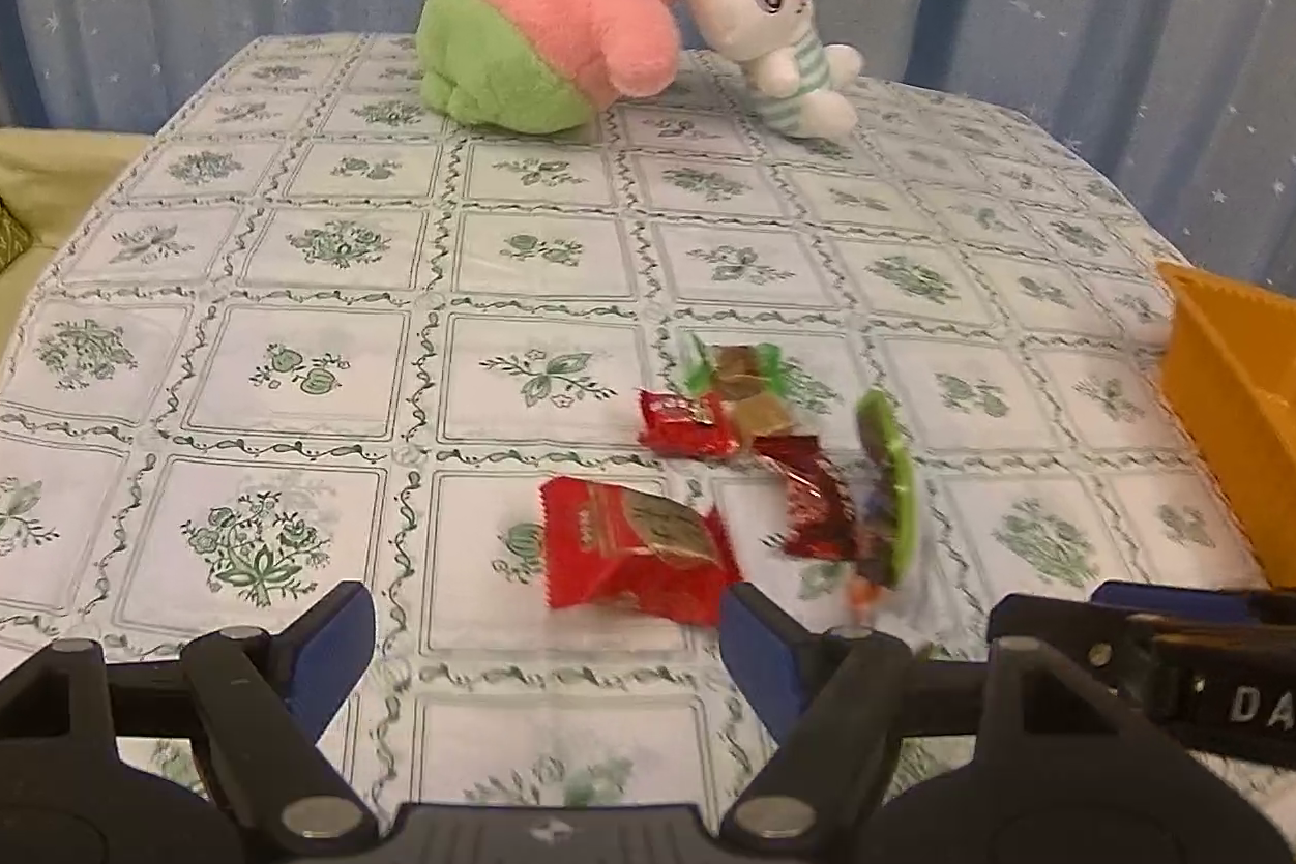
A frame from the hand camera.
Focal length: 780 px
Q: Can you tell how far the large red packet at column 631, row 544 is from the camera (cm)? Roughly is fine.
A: 21
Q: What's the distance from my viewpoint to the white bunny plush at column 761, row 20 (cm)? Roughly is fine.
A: 43
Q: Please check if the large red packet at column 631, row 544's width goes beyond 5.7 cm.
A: No.
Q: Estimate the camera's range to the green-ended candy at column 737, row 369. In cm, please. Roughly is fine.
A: 30
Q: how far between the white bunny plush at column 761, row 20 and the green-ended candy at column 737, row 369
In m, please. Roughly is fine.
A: 0.27
